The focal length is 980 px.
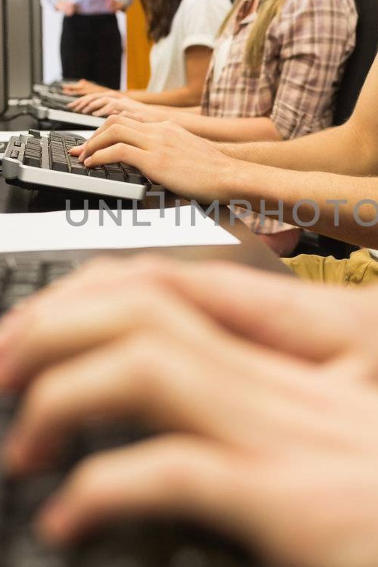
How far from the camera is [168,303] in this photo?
0.34 m

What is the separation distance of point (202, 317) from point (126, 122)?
29.8 inches

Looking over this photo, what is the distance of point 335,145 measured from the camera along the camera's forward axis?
1.41 m

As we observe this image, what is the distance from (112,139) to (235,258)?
41cm

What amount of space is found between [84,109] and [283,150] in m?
0.79

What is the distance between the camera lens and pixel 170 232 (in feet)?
2.80

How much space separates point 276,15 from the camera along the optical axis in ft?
6.18

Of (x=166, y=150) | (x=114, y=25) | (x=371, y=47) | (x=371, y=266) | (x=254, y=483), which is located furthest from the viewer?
(x=114, y=25)

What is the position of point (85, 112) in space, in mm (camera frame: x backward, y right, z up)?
(-2054, -216, 358)

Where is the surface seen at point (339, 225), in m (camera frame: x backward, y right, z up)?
(-1.08, 0.17, 0.06)

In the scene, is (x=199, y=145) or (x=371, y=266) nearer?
(x=199, y=145)

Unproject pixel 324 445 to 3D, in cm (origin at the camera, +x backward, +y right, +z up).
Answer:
(-29, 4, -5)

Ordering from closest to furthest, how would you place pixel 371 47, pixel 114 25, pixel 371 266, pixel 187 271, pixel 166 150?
pixel 187 271 → pixel 166 150 → pixel 371 266 → pixel 371 47 → pixel 114 25

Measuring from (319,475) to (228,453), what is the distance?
3cm

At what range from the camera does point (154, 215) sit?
3.16ft

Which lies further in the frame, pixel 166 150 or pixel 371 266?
pixel 371 266

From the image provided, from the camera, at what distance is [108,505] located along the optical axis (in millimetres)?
267

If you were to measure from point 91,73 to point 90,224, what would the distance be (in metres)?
4.87

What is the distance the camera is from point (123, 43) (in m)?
5.83

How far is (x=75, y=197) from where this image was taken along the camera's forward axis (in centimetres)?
105

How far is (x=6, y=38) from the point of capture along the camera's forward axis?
2.40 metres

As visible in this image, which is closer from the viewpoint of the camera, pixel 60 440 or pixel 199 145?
pixel 60 440

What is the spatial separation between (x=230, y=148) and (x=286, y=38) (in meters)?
0.67
